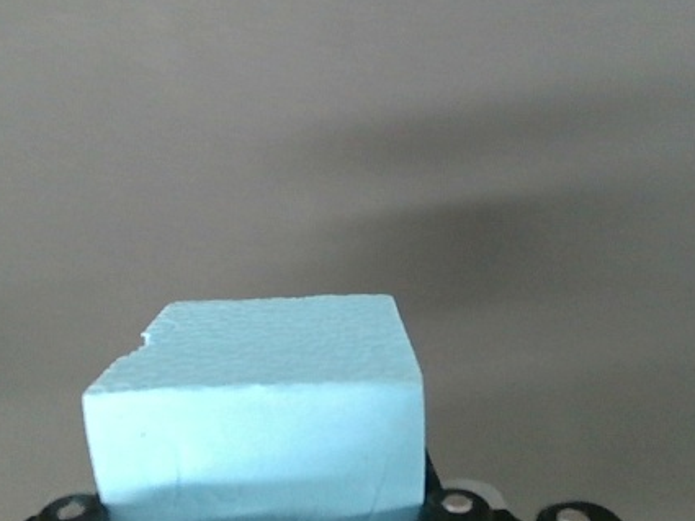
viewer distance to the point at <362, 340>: 5in
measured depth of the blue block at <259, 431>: 4in
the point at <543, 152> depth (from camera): 15in
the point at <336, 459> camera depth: 4in
